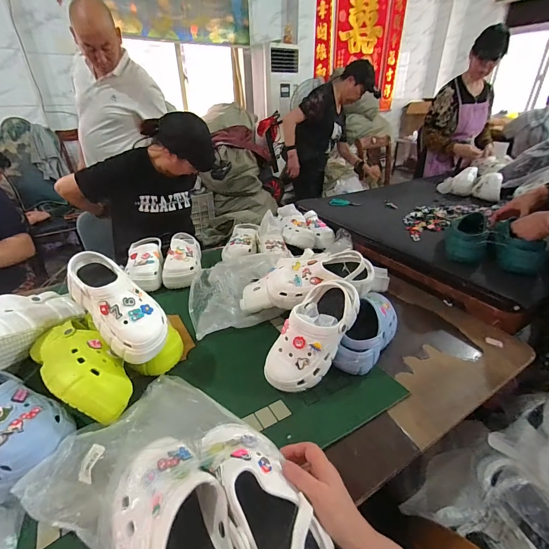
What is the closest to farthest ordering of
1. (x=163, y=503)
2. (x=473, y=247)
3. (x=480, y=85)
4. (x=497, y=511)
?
(x=163, y=503), (x=497, y=511), (x=473, y=247), (x=480, y=85)

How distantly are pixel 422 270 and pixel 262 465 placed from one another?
0.859 metres

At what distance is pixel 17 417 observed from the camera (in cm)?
48.8

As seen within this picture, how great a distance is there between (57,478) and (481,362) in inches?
33.90

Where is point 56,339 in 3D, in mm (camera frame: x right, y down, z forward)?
(-428, 128, 604)

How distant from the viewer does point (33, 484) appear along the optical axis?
17.04 inches

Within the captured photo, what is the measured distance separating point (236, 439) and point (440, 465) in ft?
1.570

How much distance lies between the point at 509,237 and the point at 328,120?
5.645 ft

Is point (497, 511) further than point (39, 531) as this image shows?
Yes

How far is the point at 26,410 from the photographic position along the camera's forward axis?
19.69 inches

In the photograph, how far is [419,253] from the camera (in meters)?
1.087

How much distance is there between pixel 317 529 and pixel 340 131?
97.82 inches

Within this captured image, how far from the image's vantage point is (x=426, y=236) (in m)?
1.121

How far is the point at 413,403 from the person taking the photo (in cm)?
62.2

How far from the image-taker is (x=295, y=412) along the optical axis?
1.964 ft

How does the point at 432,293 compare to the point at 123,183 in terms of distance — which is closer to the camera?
the point at 432,293

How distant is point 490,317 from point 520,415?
10.55 inches

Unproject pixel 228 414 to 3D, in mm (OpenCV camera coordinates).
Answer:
(-80, 246, 541)

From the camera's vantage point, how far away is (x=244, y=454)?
410mm

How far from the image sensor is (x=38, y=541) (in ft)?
1.369

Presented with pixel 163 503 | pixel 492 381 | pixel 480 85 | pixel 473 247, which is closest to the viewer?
pixel 163 503

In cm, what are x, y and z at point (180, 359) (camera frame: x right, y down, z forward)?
(-21.3, 19.2, 69.7)

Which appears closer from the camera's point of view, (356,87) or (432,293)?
(432,293)
